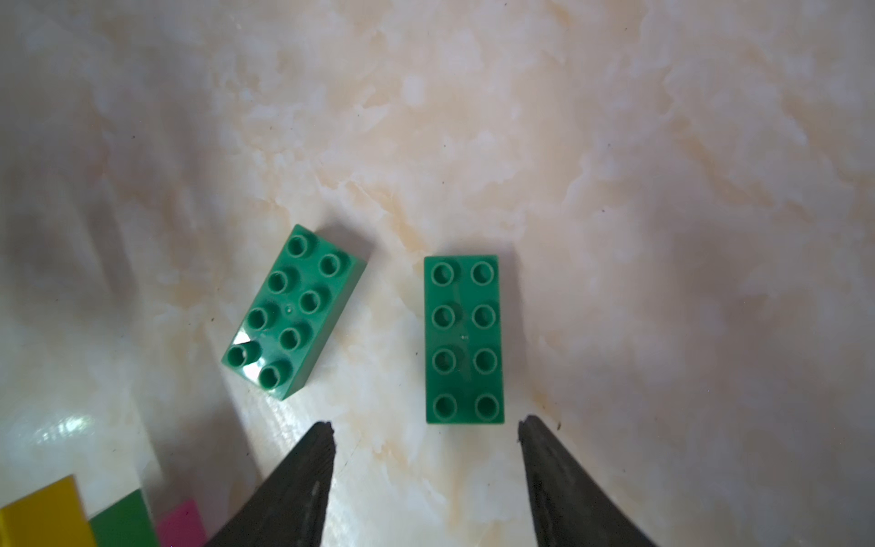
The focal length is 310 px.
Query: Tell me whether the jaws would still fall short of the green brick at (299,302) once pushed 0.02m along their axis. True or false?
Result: true
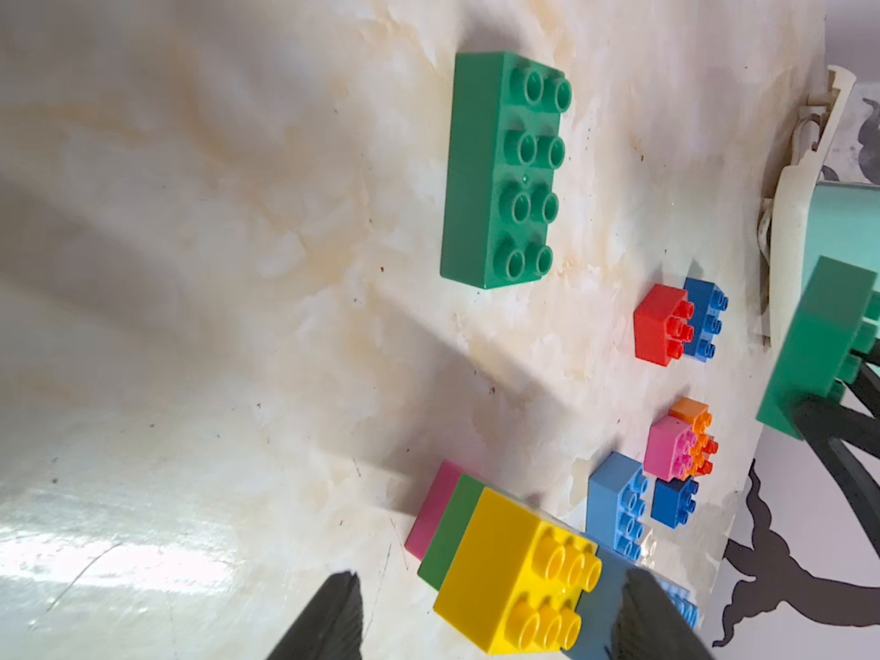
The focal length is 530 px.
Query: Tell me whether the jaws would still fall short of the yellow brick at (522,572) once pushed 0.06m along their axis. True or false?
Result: false
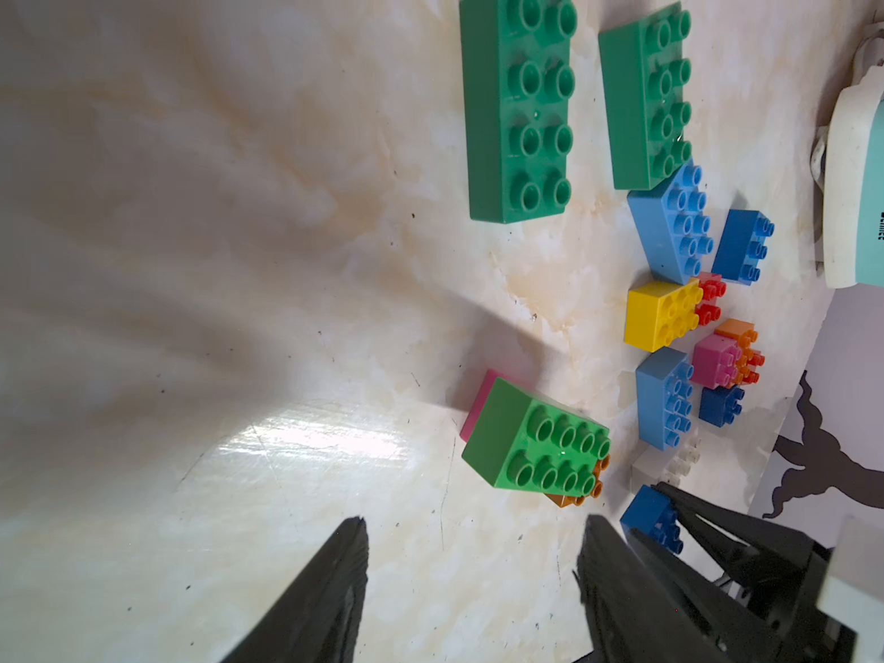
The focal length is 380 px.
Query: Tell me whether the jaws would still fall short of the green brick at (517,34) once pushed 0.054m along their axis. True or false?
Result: true
